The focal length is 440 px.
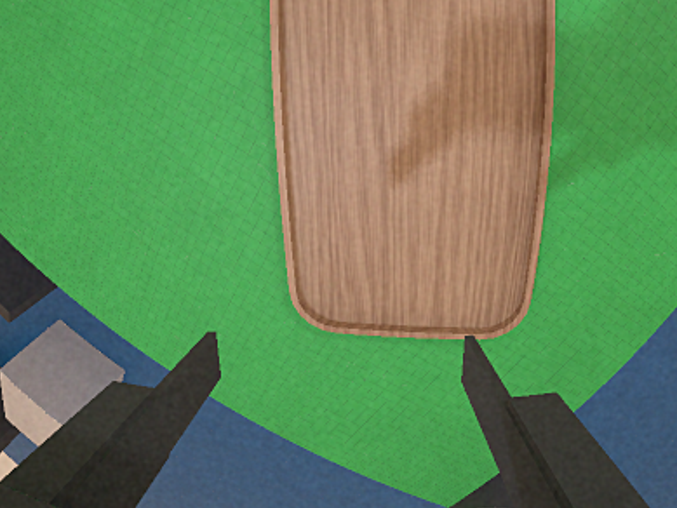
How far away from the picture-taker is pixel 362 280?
0.32m

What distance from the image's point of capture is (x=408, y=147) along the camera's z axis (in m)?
0.27

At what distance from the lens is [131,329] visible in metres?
0.40

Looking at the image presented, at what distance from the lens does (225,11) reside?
25.3 cm

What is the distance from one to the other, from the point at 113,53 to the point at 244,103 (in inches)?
4.77

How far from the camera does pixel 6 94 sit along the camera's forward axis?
0.32 metres

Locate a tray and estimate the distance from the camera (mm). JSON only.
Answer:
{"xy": [413, 124], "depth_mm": 260}

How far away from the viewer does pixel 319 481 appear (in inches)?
77.03

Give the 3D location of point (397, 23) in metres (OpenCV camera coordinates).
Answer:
(0.035, -0.138, 0.234)

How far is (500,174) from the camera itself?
26.2cm

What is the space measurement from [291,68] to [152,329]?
0.28 meters

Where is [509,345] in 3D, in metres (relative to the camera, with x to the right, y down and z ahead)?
(0.131, 0.074, 0.320)

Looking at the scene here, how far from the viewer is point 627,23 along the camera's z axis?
203mm
